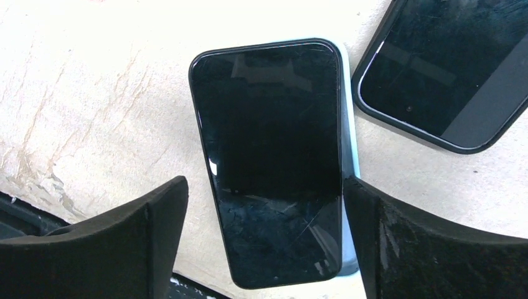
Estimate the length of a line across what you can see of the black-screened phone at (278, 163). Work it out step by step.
Actual size ≈ 7.3 cm
Opposite edges: (208, 172), (341, 157)
Size in pixels = √((341 - 208)² + (172 - 157)²) = 134 px
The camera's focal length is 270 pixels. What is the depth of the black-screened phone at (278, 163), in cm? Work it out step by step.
Depth = focal length × actual size / size in pixels = 270 × 7.3 / 134 = 14.7 cm
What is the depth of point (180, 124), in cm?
16.3
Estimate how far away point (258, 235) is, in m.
0.163
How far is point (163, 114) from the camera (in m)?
0.162
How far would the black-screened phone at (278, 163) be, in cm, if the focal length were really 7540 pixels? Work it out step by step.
Depth = focal length × actual size / size in pixels = 7540 × 7.3 / 134 = 410.8 cm
